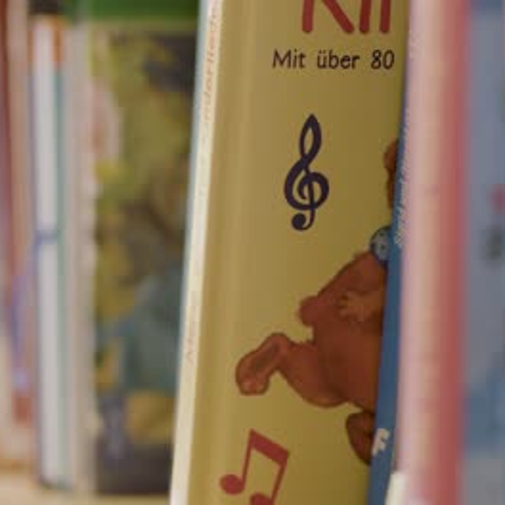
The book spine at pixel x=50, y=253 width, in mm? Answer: roughly 15 millimetres
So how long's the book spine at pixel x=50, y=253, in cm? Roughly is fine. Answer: 26 centimetres, roughly.
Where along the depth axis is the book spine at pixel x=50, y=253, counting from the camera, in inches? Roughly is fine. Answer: Somewhere near 47 inches.
